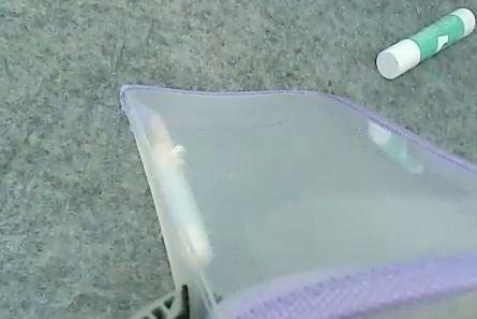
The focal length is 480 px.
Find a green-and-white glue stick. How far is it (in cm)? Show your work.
Position in the image: (411, 51)
Edges: (419, 31), (433, 54)
Size in pixels = sqrt((433 - 419)^2 + (54 - 31)^2) = 27 px
True size: about 1.9 cm
Distance from the camera = focal length * true size / size in pixels = 480 * 1.9 / 27 = 33.8 cm
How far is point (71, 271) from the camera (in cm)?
26.2
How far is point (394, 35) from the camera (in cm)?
35.7
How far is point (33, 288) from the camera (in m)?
0.255
